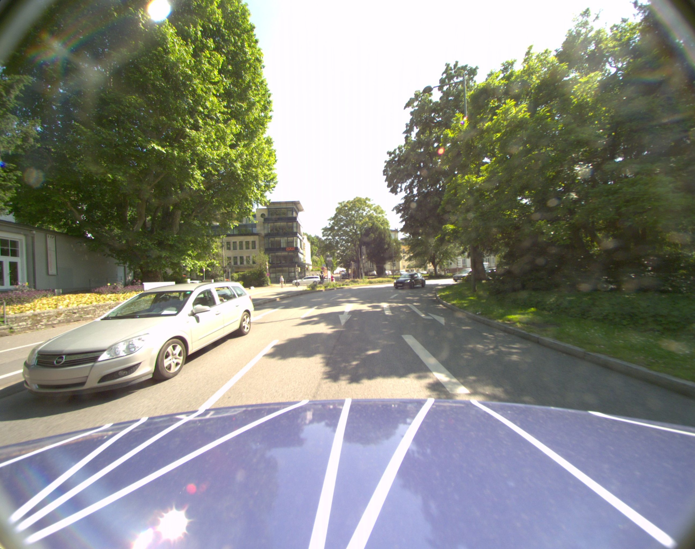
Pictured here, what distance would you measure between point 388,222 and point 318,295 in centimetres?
4513

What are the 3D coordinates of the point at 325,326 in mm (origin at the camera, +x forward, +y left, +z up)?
(7807, 736, -1573)

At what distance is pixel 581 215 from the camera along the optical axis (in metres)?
6.19

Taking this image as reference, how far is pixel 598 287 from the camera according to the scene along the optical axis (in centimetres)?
871

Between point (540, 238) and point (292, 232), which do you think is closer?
point (540, 238)

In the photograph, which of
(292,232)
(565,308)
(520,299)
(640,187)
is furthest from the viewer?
(292,232)

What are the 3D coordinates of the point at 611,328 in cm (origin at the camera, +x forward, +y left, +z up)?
(538, -579, -112)

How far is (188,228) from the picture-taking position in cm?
2890

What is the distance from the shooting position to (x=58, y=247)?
1948cm

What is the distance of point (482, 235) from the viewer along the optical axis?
8.36 metres

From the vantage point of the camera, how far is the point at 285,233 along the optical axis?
53.7 meters

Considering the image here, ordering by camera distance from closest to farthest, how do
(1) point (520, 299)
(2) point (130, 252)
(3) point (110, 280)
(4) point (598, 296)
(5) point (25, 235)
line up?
(4) point (598, 296) → (1) point (520, 299) → (5) point (25, 235) → (2) point (130, 252) → (3) point (110, 280)

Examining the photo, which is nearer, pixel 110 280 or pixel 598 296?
pixel 598 296

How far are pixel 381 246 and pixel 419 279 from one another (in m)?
29.0

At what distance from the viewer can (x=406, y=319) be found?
8590 mm

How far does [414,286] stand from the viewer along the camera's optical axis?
74.4ft

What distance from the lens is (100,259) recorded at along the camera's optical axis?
23679 mm

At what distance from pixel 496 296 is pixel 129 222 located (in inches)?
1165

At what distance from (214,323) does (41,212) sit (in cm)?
2471

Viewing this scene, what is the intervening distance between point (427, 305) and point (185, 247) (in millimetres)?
23722

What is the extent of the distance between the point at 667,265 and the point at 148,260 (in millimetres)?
33167

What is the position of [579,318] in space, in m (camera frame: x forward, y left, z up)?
(6.13, -5.78, -1.03)
